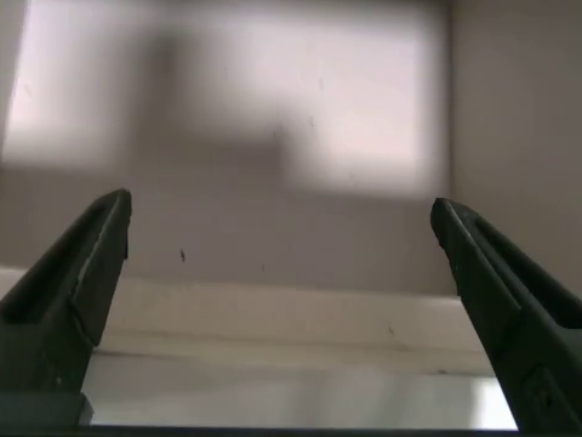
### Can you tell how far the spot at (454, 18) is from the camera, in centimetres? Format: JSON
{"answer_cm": 32.1}

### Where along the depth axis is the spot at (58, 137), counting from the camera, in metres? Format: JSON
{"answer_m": 0.265}

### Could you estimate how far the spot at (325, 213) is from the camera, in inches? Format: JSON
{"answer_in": 11.4}

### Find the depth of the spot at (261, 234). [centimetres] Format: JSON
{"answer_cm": 28.0}

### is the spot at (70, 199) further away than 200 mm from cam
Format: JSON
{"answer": true}

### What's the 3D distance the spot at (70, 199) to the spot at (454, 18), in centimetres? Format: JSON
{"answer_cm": 31.9}

